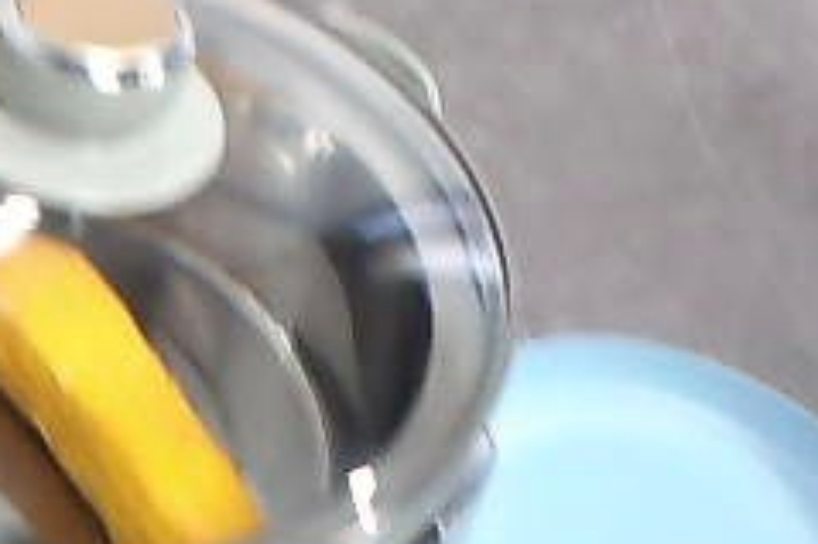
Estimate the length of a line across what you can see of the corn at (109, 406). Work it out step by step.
Physical span ≈ 4.1 cm
Edges: (48, 450), (165, 367)
Apparent span = √((165 − 48)² + (450 − 367)²) = 143 px
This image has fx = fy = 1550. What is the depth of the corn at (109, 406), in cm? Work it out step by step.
Depth = focal length × physical span / apparent span = 1550 × 4.1 / 143 = 44.4 cm
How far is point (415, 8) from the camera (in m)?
0.76
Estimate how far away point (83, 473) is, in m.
0.44
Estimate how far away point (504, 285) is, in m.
0.42
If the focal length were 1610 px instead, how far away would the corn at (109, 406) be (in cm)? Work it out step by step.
Depth = focal length × physical span / apparent span = 1610 × 4.1 / 143 = 46.2 cm
